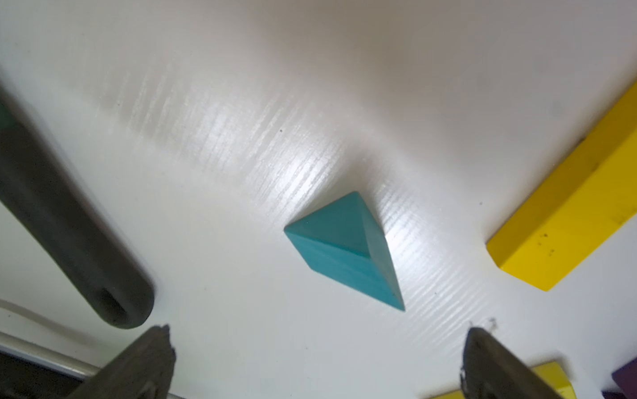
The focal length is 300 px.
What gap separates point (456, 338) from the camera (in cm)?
18.0

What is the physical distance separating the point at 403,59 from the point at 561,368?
0.20m

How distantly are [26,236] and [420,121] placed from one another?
19.3cm

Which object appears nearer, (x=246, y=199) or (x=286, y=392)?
(x=246, y=199)

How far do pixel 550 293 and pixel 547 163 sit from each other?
2.96 inches

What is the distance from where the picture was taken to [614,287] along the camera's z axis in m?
0.16

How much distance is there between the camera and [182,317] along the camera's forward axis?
177 mm

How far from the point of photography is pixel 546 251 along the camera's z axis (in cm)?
12.8

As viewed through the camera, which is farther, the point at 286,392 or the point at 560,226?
the point at 286,392

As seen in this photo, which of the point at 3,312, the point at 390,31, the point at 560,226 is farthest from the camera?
the point at 3,312

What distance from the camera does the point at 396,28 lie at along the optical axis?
9.9 centimetres

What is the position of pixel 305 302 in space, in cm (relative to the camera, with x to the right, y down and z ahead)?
(-0.7, 5.2, 16.8)

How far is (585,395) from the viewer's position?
20.5cm

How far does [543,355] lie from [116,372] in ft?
0.71

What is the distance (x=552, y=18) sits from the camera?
97mm

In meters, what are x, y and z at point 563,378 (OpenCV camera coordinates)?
(0.142, 0.096, 0.182)

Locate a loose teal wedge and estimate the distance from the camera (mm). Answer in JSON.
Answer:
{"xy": [346, 252], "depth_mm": 114}

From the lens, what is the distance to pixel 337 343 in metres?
0.18
